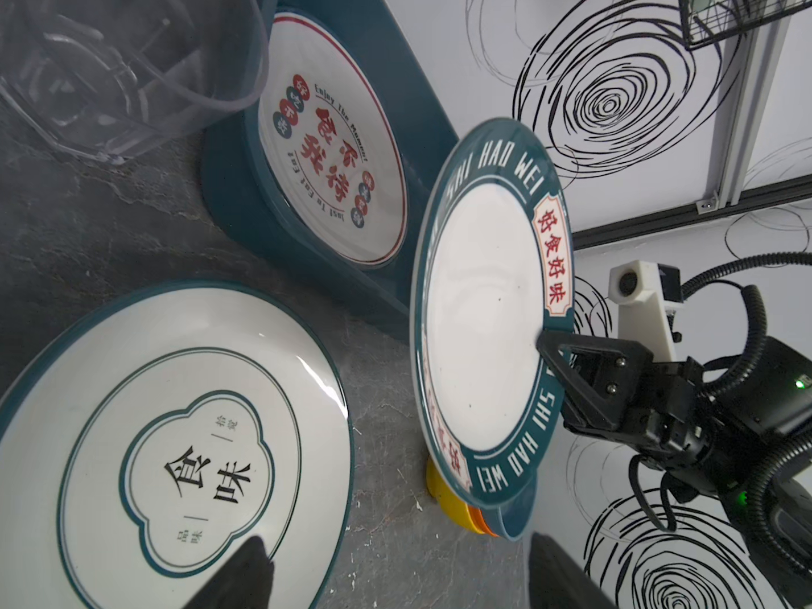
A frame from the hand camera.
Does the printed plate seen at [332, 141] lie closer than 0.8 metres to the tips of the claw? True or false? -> True
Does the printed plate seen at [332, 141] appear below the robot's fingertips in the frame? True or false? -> False
